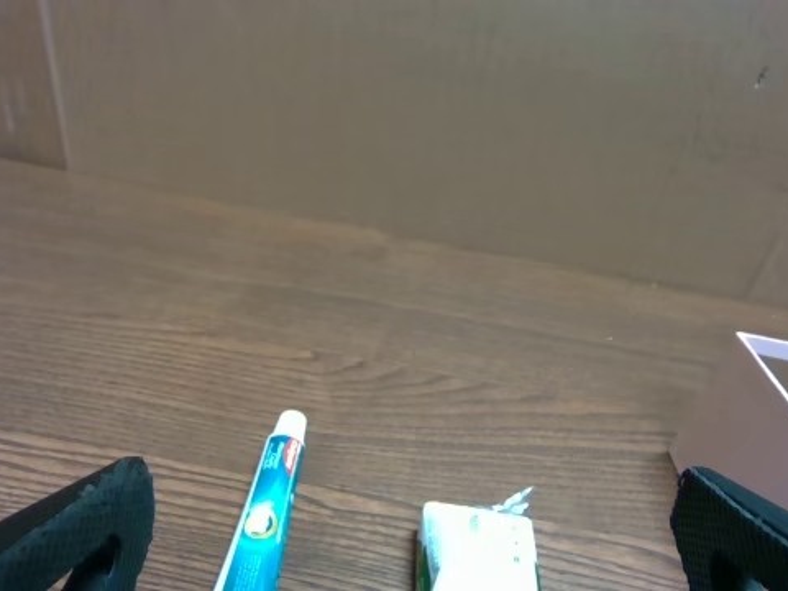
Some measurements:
<question>Would pushing the toothpaste tube at (268, 534) toward the gripper mean moving it leftward in the camera's view?</question>
<answer>no</answer>
<question>Suppose a half-photo thumbnail must exclude the toothpaste tube at (268, 534). Which half, left or right, should it show?</question>
<answer>right</answer>
